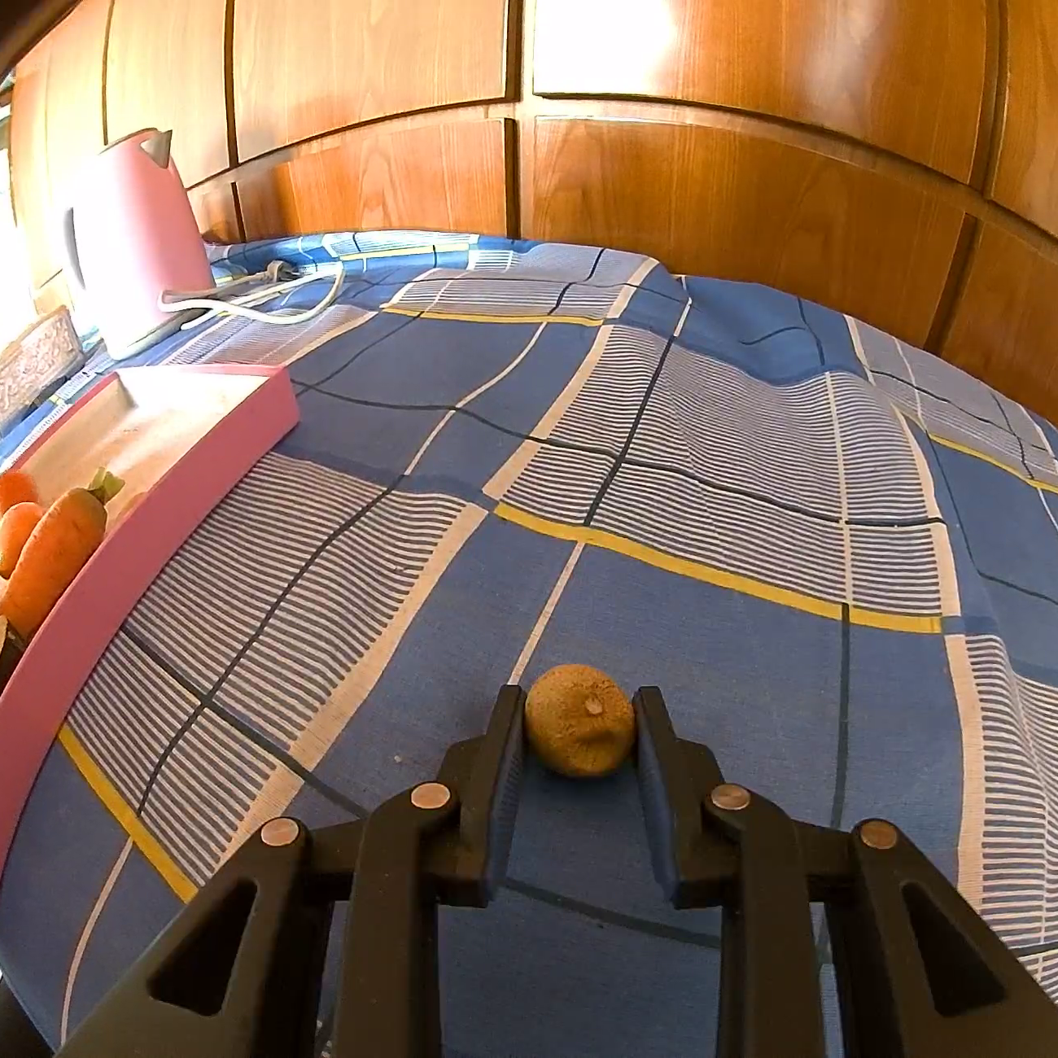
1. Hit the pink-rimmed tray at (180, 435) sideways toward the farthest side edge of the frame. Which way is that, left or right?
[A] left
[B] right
[B]
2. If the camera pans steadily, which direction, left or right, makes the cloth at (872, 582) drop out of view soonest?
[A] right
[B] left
[B]
